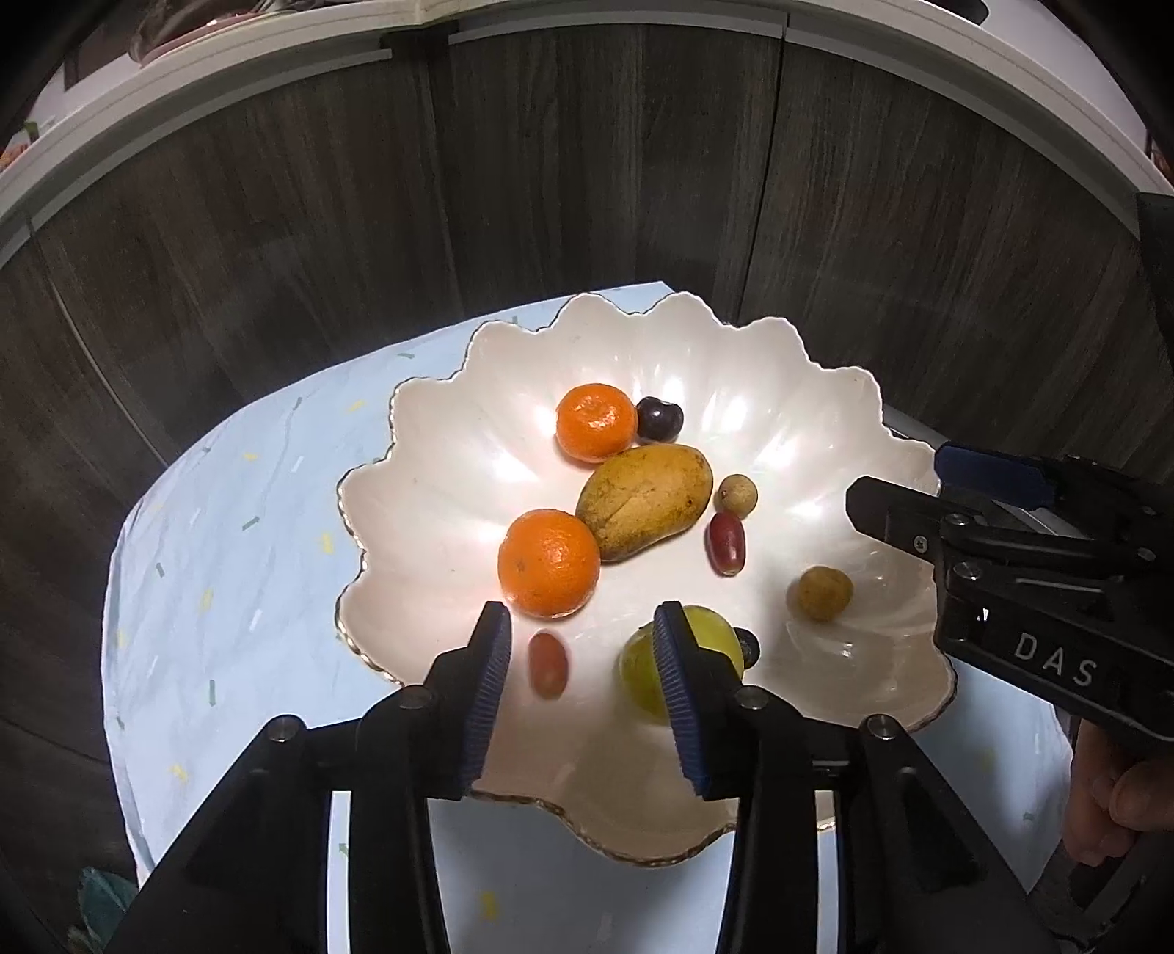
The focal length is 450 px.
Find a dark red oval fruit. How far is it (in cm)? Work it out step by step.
Location: (723, 534)
Opposite edges: (725, 511), (725, 575)
Apparent span = 575 − 511 = 64 px
Physical span ≈ 3.1 cm
Depth = focal length × physical span ÷ apparent span = 450 × 3.1 ÷ 64 = 21.8 cm
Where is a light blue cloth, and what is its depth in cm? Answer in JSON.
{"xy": [234, 561], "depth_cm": 22.1}
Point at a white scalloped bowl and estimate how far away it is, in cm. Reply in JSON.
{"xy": [475, 459], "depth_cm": 24.0}
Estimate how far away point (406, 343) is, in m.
0.34
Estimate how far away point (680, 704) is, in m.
0.09
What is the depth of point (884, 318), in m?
0.31
